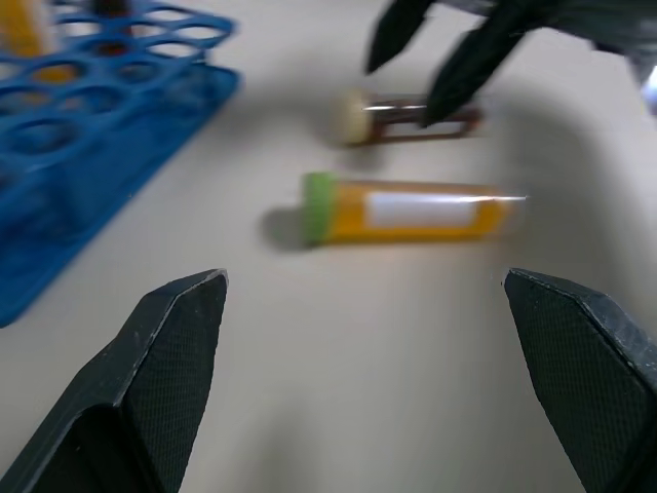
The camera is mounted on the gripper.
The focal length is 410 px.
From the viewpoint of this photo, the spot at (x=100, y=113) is 0.195 m away.
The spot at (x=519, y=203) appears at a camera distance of 0.243 m.
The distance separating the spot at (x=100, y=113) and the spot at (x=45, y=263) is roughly 0.076 m.
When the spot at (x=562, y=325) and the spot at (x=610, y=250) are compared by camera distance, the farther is the spot at (x=610, y=250).
